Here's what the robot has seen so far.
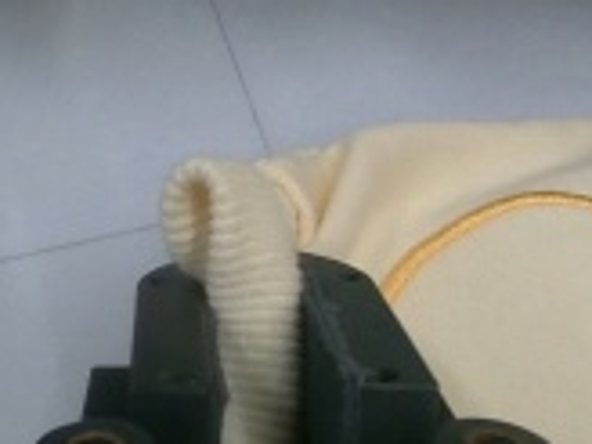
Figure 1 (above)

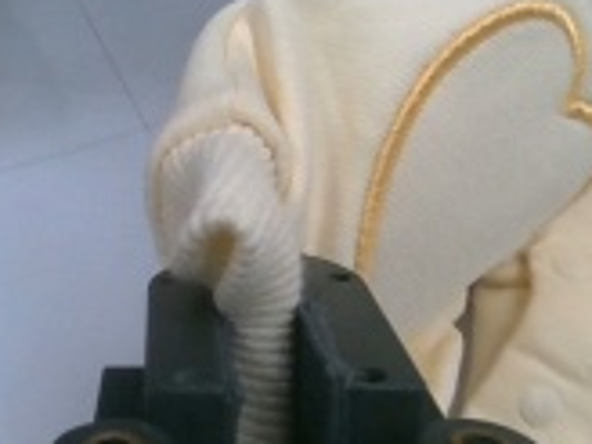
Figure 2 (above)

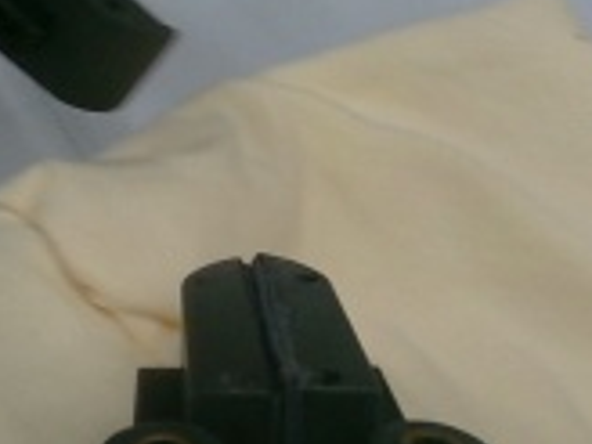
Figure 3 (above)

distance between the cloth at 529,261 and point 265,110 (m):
0.067
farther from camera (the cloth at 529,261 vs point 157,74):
point 157,74
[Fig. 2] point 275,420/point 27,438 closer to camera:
point 275,420
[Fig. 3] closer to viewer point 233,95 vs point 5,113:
point 233,95
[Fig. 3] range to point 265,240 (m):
0.167
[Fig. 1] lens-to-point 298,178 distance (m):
0.141
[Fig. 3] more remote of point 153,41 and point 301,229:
point 301,229
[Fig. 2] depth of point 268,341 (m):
0.090
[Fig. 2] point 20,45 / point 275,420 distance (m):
0.235
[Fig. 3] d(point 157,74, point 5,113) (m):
0.055
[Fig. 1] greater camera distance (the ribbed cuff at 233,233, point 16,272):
point 16,272
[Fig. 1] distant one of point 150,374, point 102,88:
point 102,88
